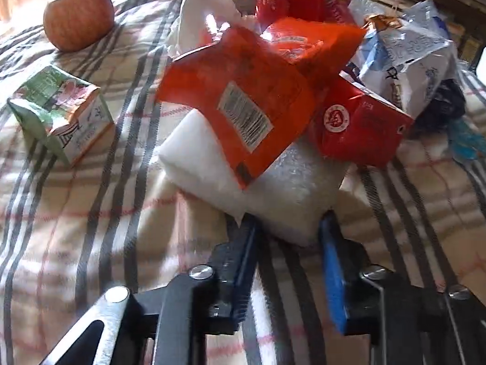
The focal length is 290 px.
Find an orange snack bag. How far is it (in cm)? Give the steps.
Location: (257, 103)
Edge pixels: (195, 49), (287, 146)
Size in the image = √((287 - 195)² + (146 - 49)²) = 134 px
Physical size ≈ 4.9 cm
Depth = focal length · physical size / size in the image = 290 · 4.9 / 134 = 10.6 cm
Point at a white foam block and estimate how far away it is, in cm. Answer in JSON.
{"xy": [291, 197], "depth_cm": 11.7}
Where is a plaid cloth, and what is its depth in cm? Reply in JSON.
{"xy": [114, 209], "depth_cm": 12.8}
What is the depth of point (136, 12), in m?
0.31
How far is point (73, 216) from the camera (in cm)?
12.1
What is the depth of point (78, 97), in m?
0.15
